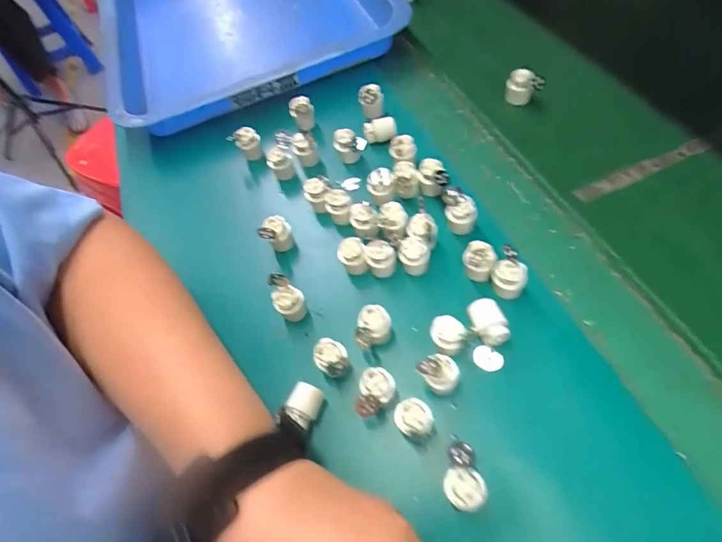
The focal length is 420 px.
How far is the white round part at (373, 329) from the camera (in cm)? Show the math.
Endpoints: (370, 303), (370, 347)
True size: about 3.0 cm
Size in the image = 347 - 303 = 44 px
Distance from the camera = focal length * true size / size in the image = 420 * 3.0 / 44 = 28.6 cm
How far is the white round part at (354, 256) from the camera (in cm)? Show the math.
Endpoints: (352, 236), (352, 275)
True size: about 3.0 cm
Size in the image = 275 - 236 = 39 px
Distance from the camera = focal length * true size / size in the image = 420 * 3.0 / 39 = 32.3 cm
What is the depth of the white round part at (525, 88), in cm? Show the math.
Endpoints: (505, 84), (545, 84)
True size: about 4.0 cm
Size in the image = 545 - 505 = 40 px
Distance from the camera = focal length * true size / size in the image = 420 * 4.0 / 40 = 42.0 cm
